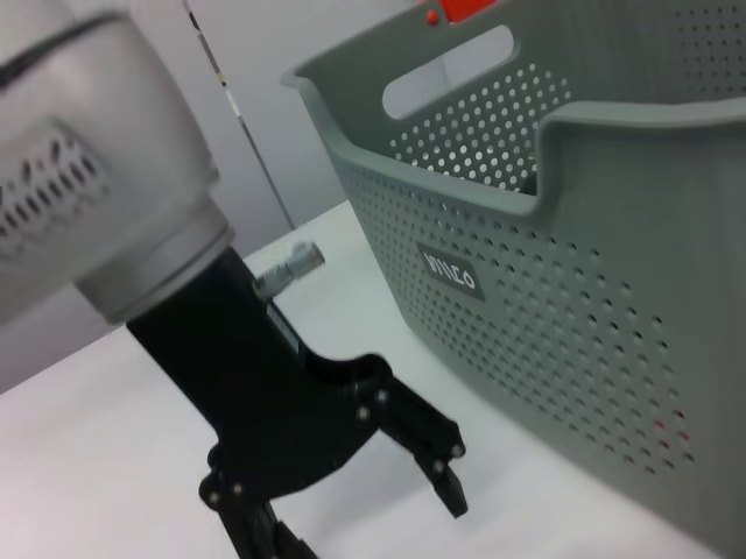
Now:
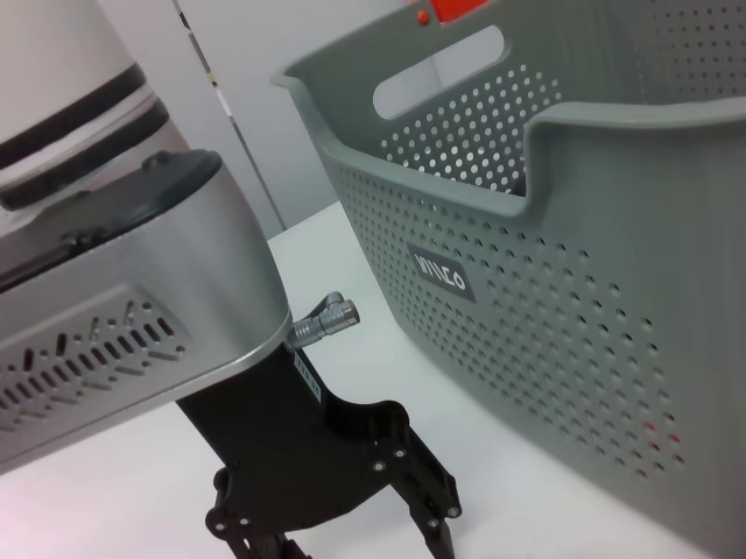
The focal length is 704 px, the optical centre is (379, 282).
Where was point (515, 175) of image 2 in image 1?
[524, 174]
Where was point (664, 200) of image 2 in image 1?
[675, 199]
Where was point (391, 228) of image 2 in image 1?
[400, 227]
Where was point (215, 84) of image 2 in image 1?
[224, 84]
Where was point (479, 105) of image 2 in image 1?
[488, 104]
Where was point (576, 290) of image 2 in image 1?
[586, 289]
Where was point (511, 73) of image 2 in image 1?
[520, 73]
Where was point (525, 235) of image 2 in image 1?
[535, 234]
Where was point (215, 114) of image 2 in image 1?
[223, 115]
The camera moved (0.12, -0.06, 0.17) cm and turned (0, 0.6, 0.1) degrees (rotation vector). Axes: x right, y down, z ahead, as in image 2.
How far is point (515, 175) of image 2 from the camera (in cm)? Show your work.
In image 1: (524, 174)
Lens distortion: small
Without the rotation = (524, 174) rotated by (0, -0.6, -0.1) degrees = (516, 174)
Shift in x = 516 − 515 = 1 px, too small to triangulate
Depth by eye ≈ 53.3 cm
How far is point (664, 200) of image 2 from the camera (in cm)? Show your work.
In image 1: (675, 199)
Lens distortion: small
Without the rotation = (675, 199) rotated by (0, -0.6, -0.1) degrees = (666, 199)
Shift in x = 666 − 664 = 2 px, too small to triangulate
Depth by eye ≈ 18.5 cm
